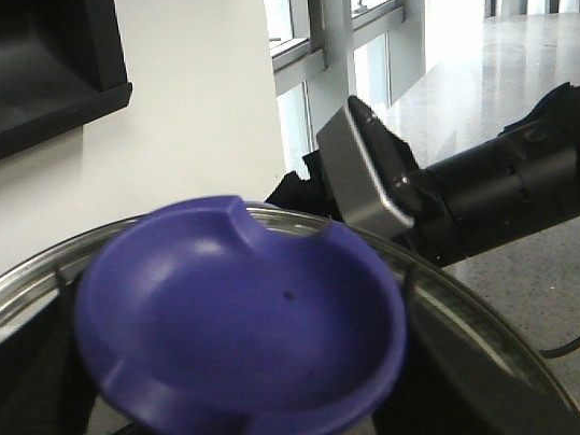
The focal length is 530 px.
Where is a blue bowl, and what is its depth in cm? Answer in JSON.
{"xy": [222, 324], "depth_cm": 10.8}
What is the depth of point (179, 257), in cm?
11.9
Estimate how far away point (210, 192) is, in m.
0.744
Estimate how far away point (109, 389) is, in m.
0.086
